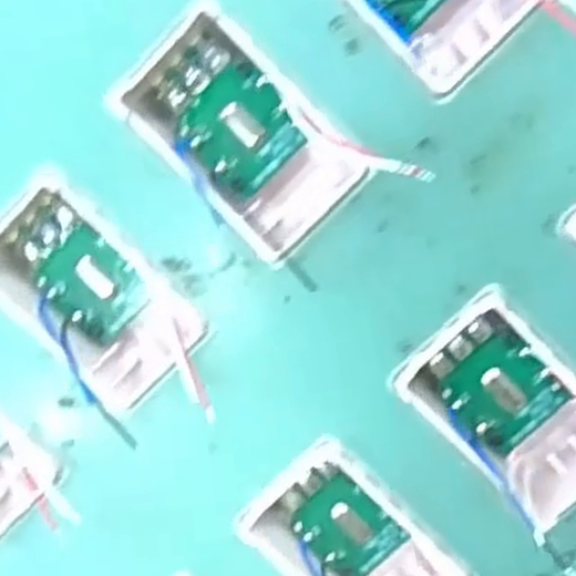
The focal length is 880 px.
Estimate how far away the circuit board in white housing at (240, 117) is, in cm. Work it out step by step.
Edge pixels: (157, 47), (326, 218)
Actual size ≈ 3.4 cm
Apparent size = √((326 − 157)² + (218 − 47)²) = 240 px
Depth = focal length × actual size / apparent size = 880 × 3.4 / 240 = 12.5 cm
